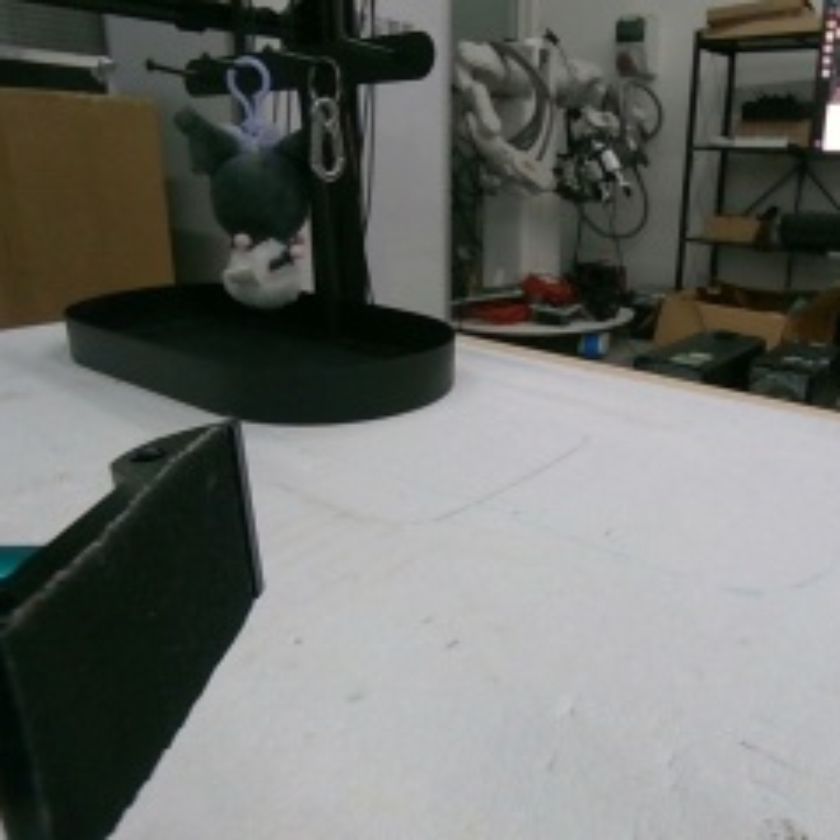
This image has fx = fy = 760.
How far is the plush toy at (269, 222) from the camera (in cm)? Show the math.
Real size ≈ 11.4 cm
Edges: (240, 127), (292, 297)
Apparent size = √((292 − 240)² + (297 − 127)²) = 178 px
Distance from the camera = focal length × real size ÷ apparent size = 760 × 11.4 ÷ 178 = 48.7 cm
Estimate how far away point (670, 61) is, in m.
3.22
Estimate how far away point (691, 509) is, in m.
0.31
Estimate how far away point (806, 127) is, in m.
2.81
